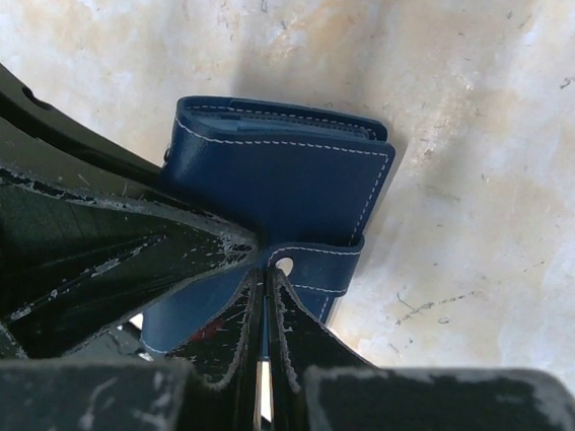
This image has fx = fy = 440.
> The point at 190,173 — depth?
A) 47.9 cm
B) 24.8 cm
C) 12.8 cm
C
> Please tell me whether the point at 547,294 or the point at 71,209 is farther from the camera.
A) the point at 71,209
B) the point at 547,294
B
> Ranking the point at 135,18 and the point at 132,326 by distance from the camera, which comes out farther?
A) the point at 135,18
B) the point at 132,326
B
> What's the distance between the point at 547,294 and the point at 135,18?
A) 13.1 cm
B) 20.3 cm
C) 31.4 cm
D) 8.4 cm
B
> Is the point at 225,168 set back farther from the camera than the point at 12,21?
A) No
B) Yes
A
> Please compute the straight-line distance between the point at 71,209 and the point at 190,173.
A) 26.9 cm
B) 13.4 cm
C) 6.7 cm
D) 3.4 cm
D
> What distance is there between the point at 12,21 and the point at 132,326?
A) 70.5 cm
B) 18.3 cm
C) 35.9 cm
B
